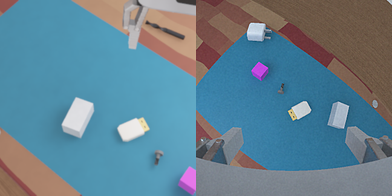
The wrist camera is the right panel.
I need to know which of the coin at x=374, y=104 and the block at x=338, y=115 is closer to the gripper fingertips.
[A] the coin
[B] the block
[B]
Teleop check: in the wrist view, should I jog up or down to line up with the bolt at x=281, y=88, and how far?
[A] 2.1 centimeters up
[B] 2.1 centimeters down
[A]
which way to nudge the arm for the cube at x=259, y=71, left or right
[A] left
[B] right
[A]
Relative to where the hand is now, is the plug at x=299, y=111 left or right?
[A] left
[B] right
[B]
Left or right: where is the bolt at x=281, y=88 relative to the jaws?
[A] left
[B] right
[A]
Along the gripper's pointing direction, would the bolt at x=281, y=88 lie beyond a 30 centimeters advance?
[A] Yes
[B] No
[B]
